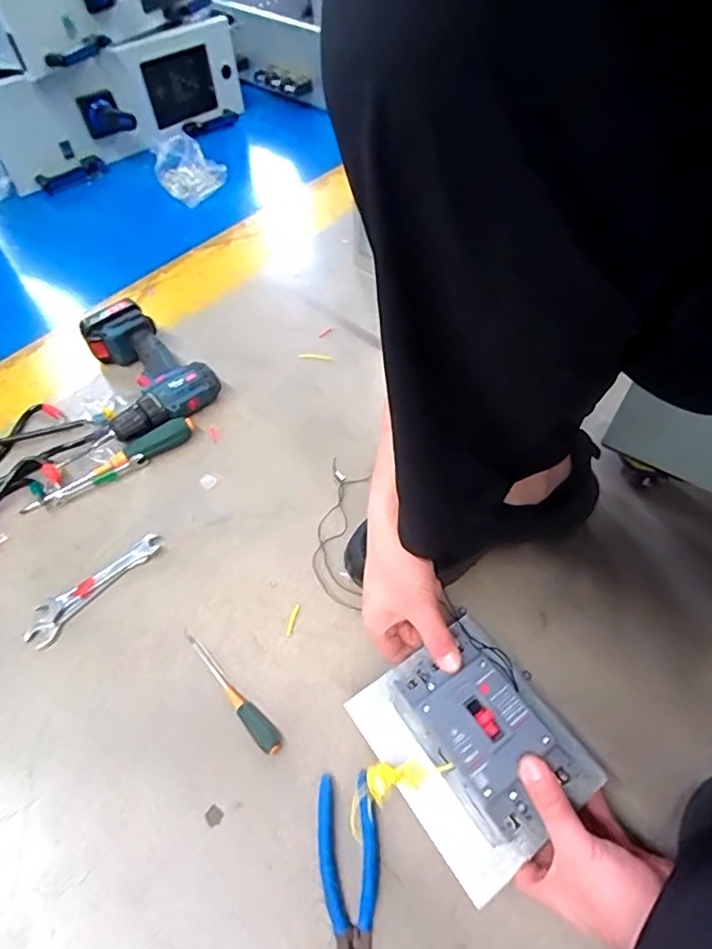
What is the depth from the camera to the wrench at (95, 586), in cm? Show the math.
Opposite edges: (25, 642), (151, 534)
Physical size across the view ≈ 18.7 cm
Apparent size = √((151 − 25)² + (642 − 534)²) = 166 px
Focal length ≈ 540 px
Distance from the camera = focal length × physical size / apparent size = 540 × 18.7 / 166 = 60.8 cm
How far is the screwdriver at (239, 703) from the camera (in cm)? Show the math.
Opposite edges: (187, 635), (279, 750)
Physical size across the view ≈ 14.6 cm
Apparent size = √((279 − 187)² + (750 − 635)²) = 147 px
Distance from the camera = focal length × physical size / apparent size = 540 × 14.6 / 147 = 53.6 cm
